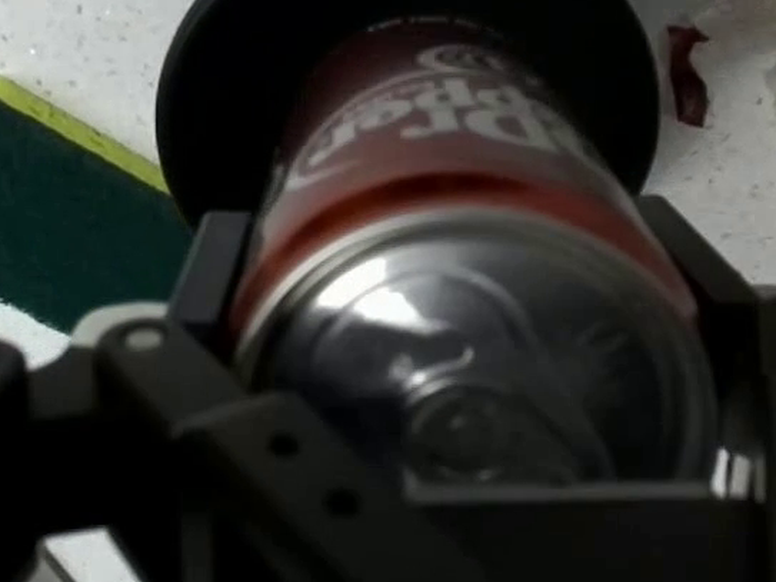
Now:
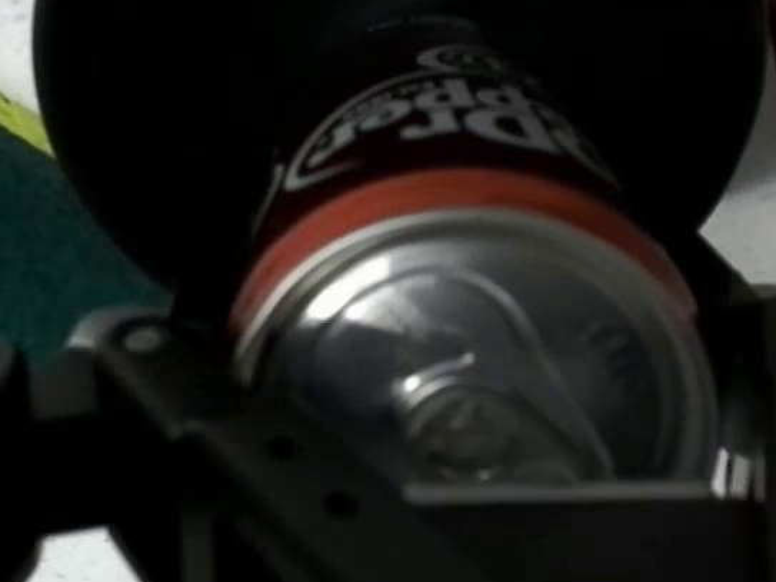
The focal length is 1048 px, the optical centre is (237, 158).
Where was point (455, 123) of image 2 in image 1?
moved
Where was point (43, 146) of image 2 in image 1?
[135, 167]
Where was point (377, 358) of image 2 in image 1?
moved
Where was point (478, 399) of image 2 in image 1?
moved
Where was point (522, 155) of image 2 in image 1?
moved
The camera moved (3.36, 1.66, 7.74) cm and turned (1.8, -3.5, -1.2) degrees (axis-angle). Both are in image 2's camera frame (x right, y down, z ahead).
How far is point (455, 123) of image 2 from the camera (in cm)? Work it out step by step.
Match in image 1: it moved, so can't triangulate
Depth ≈ 14.1 cm
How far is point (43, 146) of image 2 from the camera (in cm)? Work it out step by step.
Match in image 1: (135, 167)
Lens distortion: small
Corrected for the turn = (135, 167) rotated by (-1.8, 3.5, 1.2) degrees = (199, 198)
Disparity in x = 199 - 43 = 156 px
Pixels from centre = 199 - 237 = -38 px
Depth = (focal length × move right - pixels from centre × move ahead) / disparity = (1048 × 3.36 - (-38) × 7.74) / 156 = (3521.28 - (-294.12)) / 156 = 3815.4 / 156 = 24.5 cm
